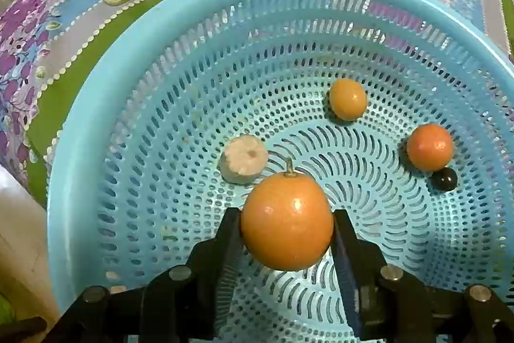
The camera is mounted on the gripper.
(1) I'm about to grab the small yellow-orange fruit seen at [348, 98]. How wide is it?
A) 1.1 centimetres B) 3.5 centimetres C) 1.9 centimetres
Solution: B
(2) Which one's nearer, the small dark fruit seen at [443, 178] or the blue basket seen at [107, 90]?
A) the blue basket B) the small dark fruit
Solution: A
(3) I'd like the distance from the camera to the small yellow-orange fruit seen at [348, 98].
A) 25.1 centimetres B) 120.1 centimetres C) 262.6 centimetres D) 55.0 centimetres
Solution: A
